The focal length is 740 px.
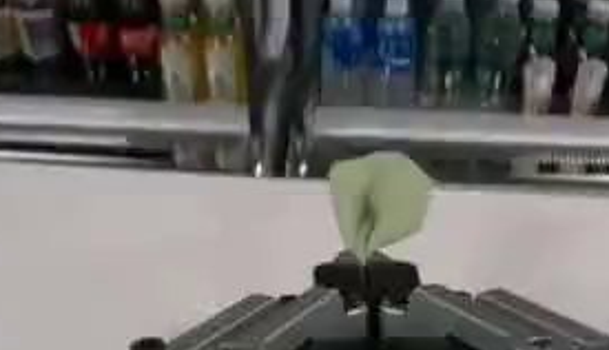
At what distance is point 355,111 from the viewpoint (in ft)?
3.726

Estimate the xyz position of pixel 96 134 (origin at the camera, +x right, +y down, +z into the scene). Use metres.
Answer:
(-0.315, -0.064, 1.135)

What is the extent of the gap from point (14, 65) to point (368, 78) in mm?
570

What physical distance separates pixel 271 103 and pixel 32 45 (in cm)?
40.6

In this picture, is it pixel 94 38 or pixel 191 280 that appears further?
pixel 94 38

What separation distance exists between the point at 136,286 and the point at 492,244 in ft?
0.518

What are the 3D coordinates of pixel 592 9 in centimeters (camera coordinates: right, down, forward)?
(42.0, -24.0, 103.0)

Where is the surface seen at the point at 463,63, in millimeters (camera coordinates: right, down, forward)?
(244, -171, 1098)

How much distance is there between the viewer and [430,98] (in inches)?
44.74

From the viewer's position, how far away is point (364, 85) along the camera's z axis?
114.4cm

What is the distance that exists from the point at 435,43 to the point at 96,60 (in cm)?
53.1

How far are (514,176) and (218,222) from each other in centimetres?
86.8

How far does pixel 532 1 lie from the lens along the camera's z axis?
41.21 inches

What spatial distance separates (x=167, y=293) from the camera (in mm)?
315

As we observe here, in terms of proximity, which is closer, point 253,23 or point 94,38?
point 253,23

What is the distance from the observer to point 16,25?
114.4cm

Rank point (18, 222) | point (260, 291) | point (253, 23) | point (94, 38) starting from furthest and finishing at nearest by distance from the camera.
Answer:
point (94, 38)
point (253, 23)
point (18, 222)
point (260, 291)

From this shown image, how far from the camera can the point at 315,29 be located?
1.095 m

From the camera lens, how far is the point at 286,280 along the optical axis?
1.048ft

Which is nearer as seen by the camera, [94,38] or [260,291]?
[260,291]

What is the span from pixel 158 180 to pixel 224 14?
0.766 meters

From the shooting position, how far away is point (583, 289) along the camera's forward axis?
309mm

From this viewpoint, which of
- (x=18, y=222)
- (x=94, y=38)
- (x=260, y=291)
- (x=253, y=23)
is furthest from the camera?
(x=94, y=38)
